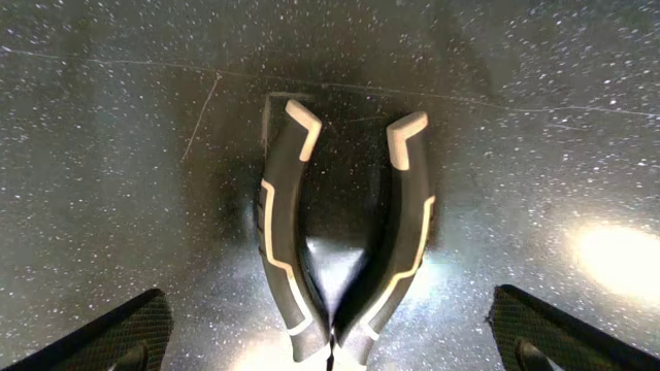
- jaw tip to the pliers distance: 2.5 cm
